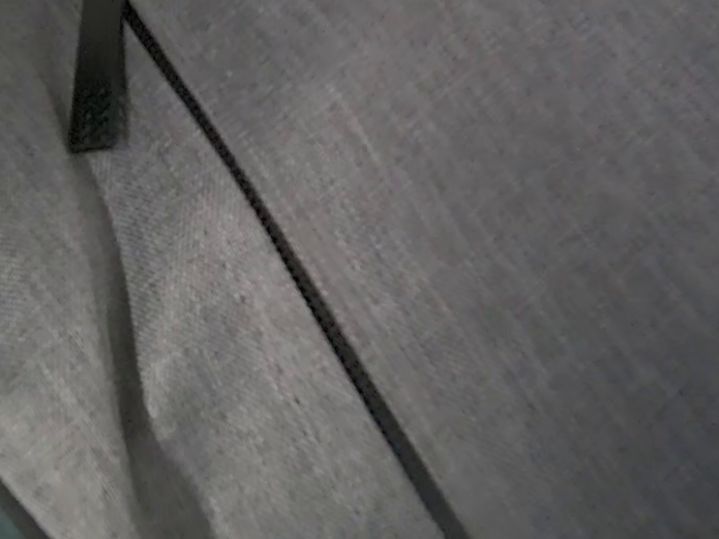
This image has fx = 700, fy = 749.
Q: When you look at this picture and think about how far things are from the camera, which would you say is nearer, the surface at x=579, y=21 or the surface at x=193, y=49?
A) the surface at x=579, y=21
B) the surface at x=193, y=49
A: B
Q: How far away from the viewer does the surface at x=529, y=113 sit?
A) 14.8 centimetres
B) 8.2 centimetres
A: A
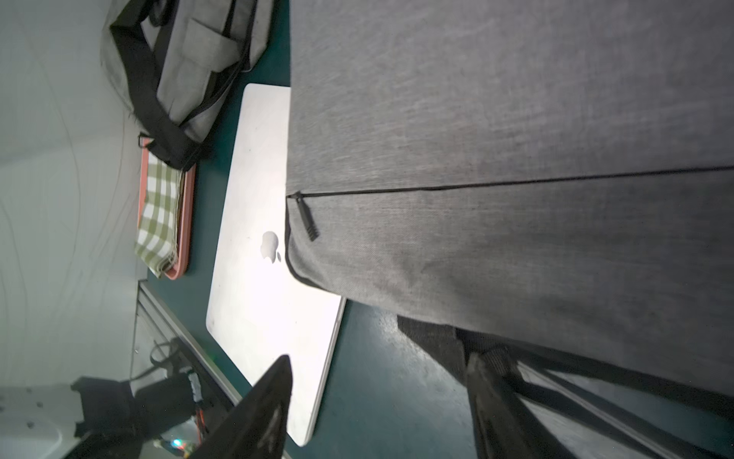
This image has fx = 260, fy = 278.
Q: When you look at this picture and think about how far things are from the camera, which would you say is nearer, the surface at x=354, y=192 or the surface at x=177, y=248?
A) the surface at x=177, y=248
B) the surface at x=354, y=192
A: B
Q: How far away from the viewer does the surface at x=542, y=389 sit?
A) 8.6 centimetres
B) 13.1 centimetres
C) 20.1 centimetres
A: B
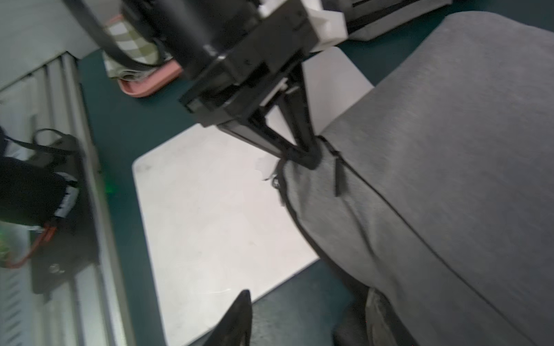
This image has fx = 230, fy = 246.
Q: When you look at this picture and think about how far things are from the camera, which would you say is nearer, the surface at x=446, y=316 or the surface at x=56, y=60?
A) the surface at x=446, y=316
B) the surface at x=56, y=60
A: A
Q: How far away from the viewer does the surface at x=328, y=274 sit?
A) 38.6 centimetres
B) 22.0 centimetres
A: B
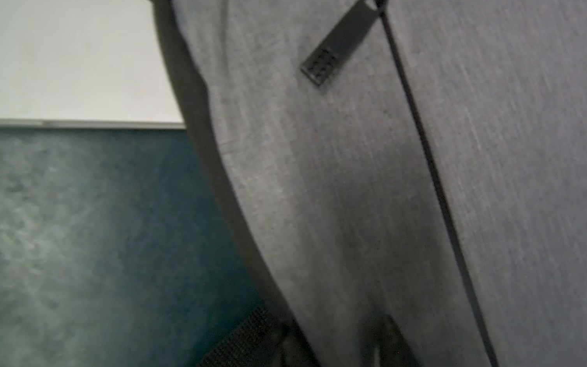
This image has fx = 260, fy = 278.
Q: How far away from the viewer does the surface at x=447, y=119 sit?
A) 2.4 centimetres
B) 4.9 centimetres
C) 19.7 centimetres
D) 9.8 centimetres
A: D
